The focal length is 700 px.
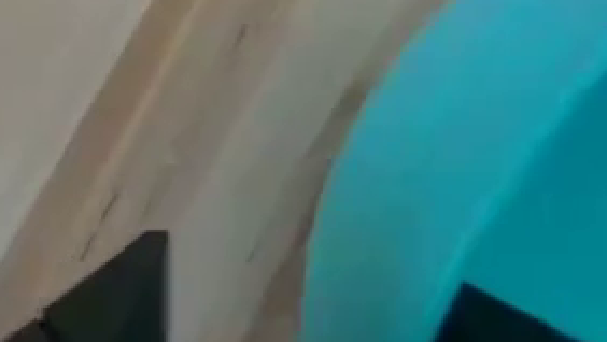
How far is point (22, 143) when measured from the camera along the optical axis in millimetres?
126

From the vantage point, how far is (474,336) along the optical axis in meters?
0.074

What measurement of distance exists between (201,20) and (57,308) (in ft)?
0.239

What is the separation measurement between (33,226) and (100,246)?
0.015m

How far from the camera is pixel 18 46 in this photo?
11.9 cm

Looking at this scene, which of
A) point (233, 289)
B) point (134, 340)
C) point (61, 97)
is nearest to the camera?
point (134, 340)

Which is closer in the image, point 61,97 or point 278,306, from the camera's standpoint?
point 61,97

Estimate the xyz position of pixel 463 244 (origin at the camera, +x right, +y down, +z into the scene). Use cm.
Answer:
(1.6, 0.7, 7.3)

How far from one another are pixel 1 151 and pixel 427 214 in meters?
0.084

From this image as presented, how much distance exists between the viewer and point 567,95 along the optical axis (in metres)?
0.072

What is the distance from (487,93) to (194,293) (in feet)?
0.317

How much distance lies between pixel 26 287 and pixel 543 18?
10.9cm

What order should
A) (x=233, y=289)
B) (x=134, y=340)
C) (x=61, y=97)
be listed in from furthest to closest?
(x=233, y=289) > (x=61, y=97) > (x=134, y=340)

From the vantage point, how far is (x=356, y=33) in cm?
14.9

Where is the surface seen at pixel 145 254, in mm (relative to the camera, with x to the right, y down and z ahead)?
(-22, 11, 93)

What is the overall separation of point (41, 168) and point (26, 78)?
1.8 centimetres

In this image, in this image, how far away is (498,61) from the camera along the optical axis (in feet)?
0.271

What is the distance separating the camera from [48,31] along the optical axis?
0.394 ft

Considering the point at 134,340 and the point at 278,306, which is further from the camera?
the point at 278,306

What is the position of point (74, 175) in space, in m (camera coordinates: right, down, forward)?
(-0.045, 0.001, 0.133)

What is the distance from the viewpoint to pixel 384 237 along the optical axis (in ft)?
0.274

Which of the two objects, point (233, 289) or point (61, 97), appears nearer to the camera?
point (61, 97)

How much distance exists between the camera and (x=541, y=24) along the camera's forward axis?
8.1cm
